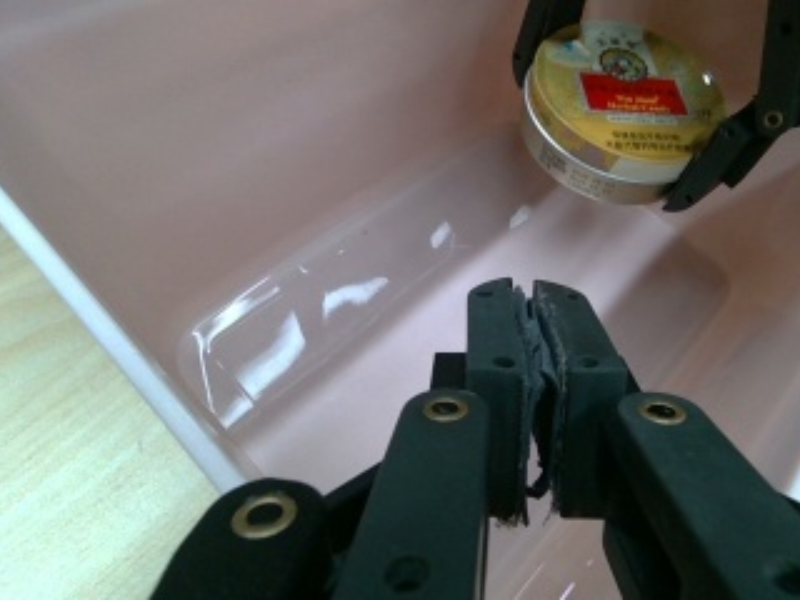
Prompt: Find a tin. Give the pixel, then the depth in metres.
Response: (x=623, y=113), 0.180 meters

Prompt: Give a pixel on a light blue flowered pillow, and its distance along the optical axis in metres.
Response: There isn't a light blue flowered pillow in this view.

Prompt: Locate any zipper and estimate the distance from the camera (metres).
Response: I'd need a view that shows the zipper, and this one doesn't.

